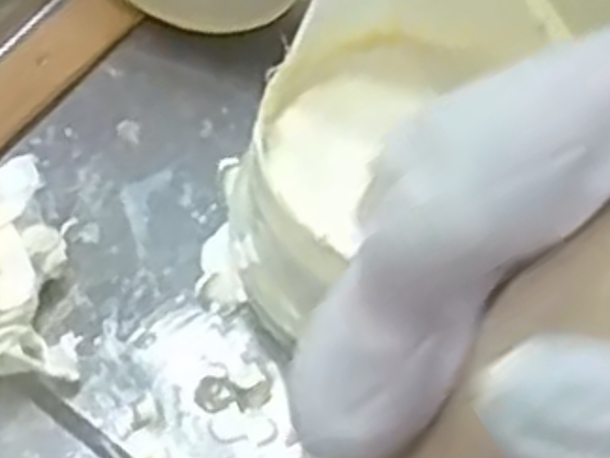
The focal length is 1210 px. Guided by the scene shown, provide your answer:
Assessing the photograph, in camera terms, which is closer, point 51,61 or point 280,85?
point 280,85

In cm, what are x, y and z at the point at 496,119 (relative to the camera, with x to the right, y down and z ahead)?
(2.0, -1.2, 13.2)

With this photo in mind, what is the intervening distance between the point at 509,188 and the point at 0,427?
25.0cm

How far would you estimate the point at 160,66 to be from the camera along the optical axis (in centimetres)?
40.6

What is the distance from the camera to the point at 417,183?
13.5 cm

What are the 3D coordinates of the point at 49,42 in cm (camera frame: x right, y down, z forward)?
(-8.6, -6.3, 40.1)

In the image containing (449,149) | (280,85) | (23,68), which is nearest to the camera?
(449,149)

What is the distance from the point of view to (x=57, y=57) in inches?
15.75

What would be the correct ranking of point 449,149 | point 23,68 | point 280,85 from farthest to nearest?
point 23,68 → point 280,85 → point 449,149

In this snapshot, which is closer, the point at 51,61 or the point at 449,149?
the point at 449,149

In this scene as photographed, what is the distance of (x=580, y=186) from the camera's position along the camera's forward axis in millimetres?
133

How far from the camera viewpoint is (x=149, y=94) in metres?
0.40

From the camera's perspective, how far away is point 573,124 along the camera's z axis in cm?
13.1

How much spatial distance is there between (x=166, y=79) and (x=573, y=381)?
295 mm

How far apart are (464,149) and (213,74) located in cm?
28.1

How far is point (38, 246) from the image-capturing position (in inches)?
13.87

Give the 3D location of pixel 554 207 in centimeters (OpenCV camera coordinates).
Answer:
(2.7, -0.2, 13.4)

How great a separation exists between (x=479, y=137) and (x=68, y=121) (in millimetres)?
280

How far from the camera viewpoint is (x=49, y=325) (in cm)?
35.8

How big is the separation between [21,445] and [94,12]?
0.15 meters

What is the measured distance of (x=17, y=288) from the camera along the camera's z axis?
337 mm

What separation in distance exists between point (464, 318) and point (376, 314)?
0.42 inches

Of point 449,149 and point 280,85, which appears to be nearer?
point 449,149
